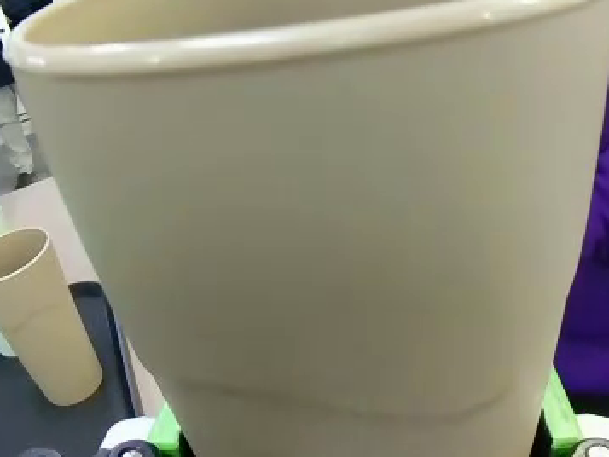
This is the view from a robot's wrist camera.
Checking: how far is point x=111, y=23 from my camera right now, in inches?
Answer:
3.9
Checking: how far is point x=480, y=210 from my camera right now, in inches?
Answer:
2.5
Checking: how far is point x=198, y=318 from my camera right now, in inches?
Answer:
2.9
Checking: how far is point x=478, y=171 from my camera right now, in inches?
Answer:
2.4
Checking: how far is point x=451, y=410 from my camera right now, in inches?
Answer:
3.2
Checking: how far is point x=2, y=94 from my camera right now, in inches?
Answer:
121.1
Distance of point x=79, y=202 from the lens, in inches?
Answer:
2.8
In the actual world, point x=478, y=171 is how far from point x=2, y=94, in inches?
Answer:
139.0
